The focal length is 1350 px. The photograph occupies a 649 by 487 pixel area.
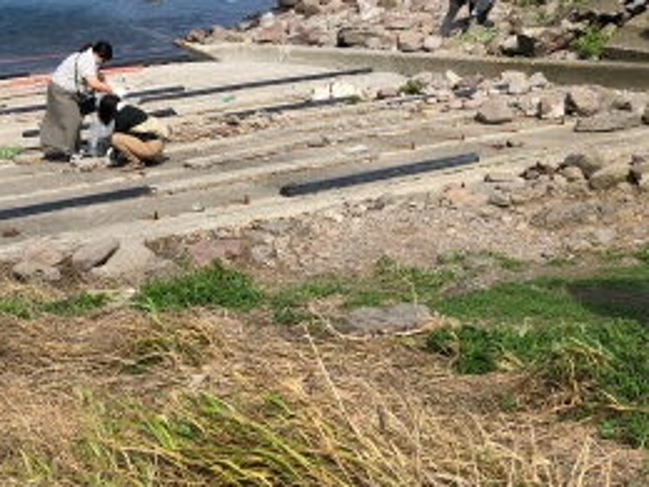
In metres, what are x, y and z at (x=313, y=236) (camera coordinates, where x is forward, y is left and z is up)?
(9.57, 0.08, 0.06)

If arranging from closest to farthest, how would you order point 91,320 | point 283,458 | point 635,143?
point 283,458, point 91,320, point 635,143

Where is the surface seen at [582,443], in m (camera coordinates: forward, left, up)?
(5.34, -0.99, -0.76)

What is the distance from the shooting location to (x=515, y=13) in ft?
60.0

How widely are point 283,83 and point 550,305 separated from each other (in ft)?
28.6

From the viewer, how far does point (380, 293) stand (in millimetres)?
7950

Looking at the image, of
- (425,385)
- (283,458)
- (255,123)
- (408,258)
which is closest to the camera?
(283,458)

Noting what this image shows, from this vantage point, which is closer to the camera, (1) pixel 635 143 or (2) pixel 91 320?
(2) pixel 91 320

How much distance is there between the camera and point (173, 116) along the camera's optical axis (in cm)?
1397

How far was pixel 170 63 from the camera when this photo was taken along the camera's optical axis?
19.0 m

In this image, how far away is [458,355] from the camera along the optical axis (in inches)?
252

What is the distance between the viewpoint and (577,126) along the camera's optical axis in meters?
12.1

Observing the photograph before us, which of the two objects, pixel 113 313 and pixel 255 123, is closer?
pixel 113 313

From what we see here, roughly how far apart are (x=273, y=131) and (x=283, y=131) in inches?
4.2

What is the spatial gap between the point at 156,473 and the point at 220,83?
11.6 metres

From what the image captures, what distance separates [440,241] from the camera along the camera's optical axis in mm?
9419

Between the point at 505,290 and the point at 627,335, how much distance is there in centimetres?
165

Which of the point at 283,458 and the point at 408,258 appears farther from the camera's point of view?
the point at 408,258

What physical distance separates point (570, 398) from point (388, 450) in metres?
1.09

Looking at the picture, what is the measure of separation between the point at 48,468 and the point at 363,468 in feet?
3.85

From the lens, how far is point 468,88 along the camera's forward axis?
14369mm

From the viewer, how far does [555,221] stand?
9.63 m

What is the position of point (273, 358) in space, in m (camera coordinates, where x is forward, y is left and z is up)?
(6.12, 0.23, -0.51)
